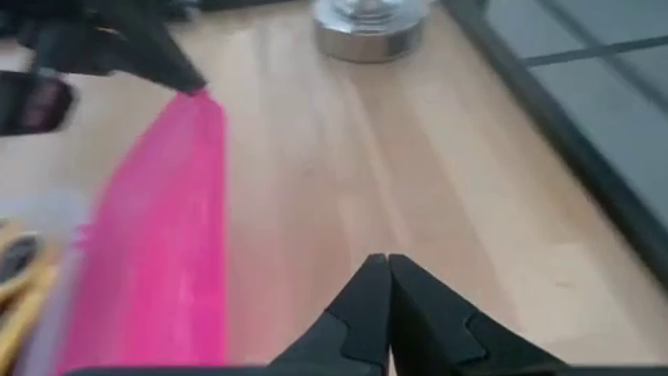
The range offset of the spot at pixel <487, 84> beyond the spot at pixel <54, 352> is 0.175 m.
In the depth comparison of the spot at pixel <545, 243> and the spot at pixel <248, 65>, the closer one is the spot at pixel <545, 243>.
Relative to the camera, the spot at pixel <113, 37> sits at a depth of 0.266 m.
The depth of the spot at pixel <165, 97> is 0.458 m.
